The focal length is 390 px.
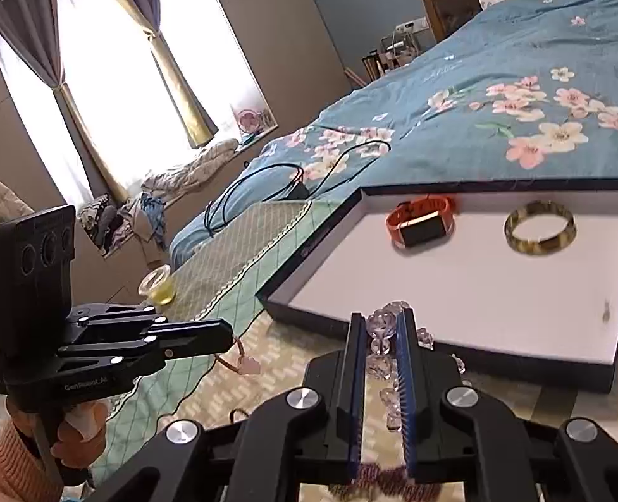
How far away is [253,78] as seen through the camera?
2.476 metres

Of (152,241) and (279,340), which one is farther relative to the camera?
(152,241)

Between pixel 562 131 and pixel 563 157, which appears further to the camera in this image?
pixel 562 131

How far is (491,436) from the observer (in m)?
0.064

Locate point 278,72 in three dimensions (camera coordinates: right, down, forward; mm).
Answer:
(-254, -1265, 2579)

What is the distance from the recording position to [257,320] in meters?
0.387

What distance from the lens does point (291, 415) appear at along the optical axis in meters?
0.078

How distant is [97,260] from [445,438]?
224.9 cm

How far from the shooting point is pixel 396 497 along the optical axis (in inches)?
7.19

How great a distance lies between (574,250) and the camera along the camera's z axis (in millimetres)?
252

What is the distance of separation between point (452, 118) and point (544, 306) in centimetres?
55.2

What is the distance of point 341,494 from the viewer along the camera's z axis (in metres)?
0.200

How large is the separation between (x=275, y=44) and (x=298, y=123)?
0.624 meters

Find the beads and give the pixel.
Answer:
(384, 335)

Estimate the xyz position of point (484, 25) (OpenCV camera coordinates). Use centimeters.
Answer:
(81.8, -110.5, 151.8)

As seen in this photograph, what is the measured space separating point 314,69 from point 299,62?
154mm

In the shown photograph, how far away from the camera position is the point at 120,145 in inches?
91.34

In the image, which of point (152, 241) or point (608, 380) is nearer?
point (608, 380)
